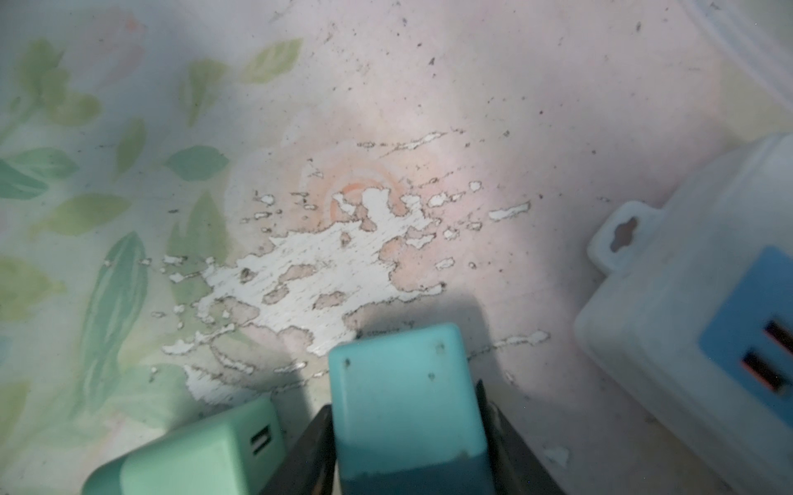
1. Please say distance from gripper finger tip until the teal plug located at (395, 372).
Distance is 26 millimetres.
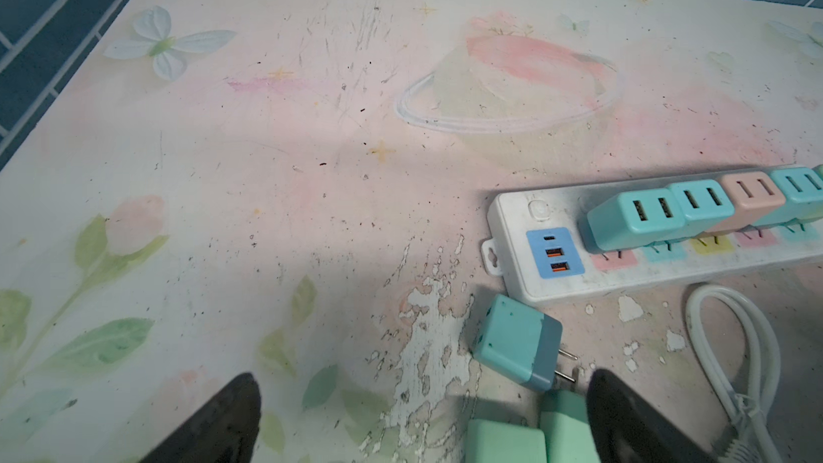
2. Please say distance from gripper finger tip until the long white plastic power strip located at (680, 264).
Distance is 247 millimetres.
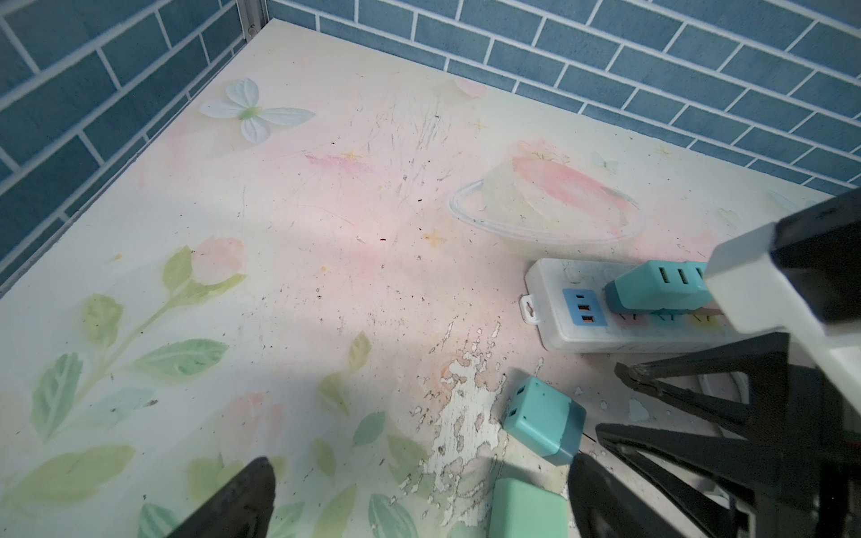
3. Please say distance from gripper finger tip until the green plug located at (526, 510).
Distance is 135 millimetres.
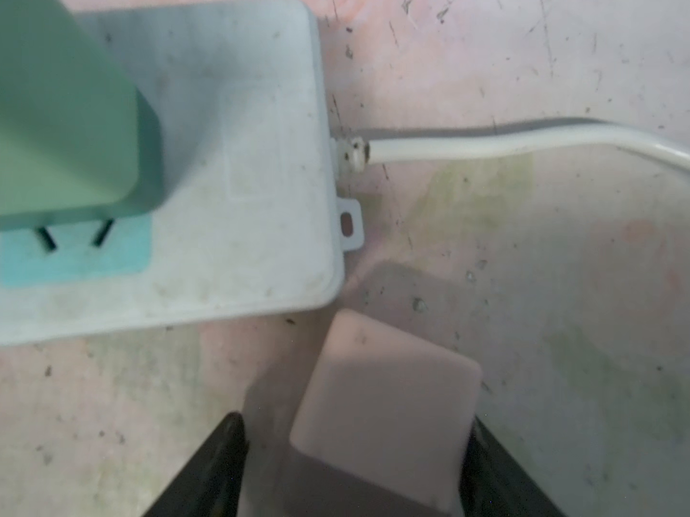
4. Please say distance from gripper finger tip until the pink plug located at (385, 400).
Distance is 25 millimetres.
